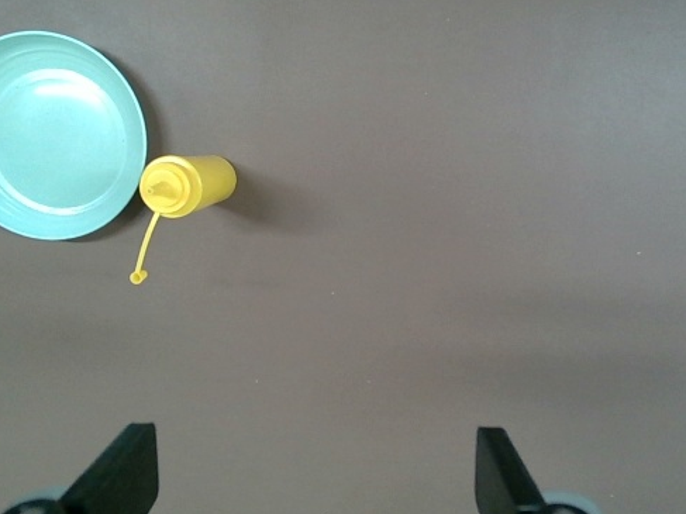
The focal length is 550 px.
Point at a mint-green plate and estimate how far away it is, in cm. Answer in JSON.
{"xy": [41, 121], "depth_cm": 53.8}
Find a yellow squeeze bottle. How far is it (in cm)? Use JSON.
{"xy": [179, 185], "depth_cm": 41.0}
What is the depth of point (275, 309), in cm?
57.7
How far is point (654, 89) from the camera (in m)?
0.54
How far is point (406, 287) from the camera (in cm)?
57.2
